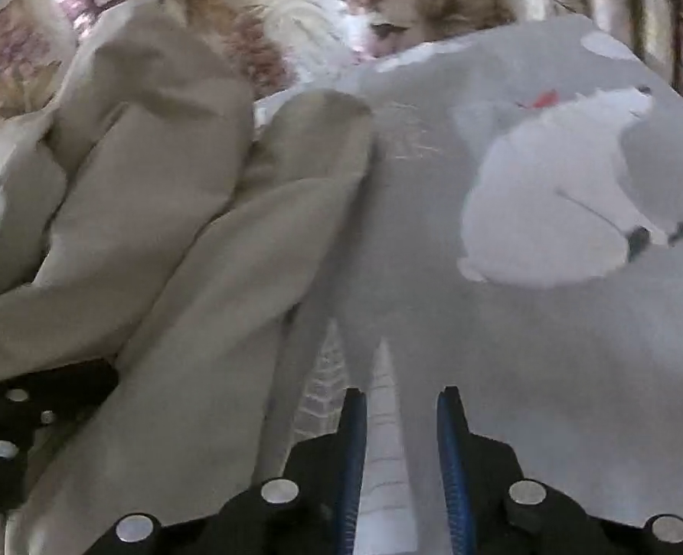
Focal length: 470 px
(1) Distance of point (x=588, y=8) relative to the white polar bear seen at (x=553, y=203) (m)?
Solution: 0.308 m
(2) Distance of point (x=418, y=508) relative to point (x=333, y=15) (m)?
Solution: 0.432 m
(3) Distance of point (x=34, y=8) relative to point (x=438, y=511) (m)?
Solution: 0.641 m
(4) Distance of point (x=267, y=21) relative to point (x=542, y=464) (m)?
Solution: 0.519 m
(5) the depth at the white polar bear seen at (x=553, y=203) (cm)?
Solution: 20.1 cm
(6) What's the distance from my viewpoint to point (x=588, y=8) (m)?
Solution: 0.357 m
